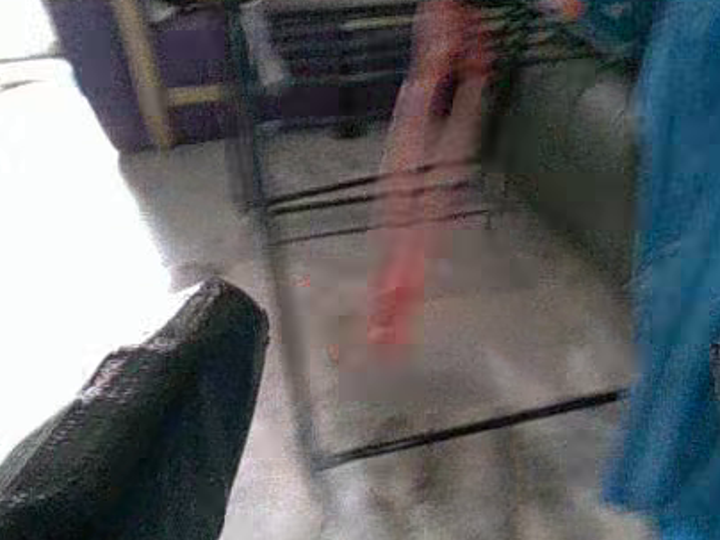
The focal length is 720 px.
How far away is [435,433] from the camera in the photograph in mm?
1031

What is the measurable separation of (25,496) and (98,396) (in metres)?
0.012

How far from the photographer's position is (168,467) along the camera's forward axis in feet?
0.234

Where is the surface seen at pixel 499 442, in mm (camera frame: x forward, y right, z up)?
(1029, 204, -253)

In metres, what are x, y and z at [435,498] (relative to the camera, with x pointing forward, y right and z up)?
(0.957, 0.103, -0.309)

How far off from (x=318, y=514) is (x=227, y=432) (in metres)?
0.915

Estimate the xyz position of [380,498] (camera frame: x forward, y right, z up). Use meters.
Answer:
(0.964, 0.028, -0.309)

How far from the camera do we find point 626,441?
0.640 meters

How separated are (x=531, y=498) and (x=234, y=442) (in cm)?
93.5

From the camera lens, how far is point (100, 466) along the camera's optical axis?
64 millimetres

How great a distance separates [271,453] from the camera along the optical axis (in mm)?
1044

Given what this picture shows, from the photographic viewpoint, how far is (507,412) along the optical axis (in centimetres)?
107.9

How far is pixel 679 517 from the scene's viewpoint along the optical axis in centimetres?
60.9

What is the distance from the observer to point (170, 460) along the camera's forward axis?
7.2 cm

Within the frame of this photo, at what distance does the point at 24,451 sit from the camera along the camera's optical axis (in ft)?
0.217
